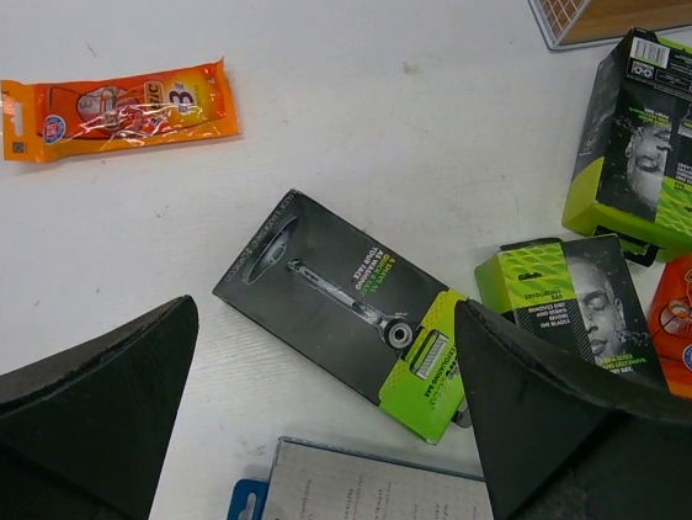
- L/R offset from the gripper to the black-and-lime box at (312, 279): 0.019 m left.
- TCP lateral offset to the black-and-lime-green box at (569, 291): 0.166 m right.
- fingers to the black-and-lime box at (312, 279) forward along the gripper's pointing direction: 0.117 m.
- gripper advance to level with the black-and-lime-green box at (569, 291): 0.118 m.
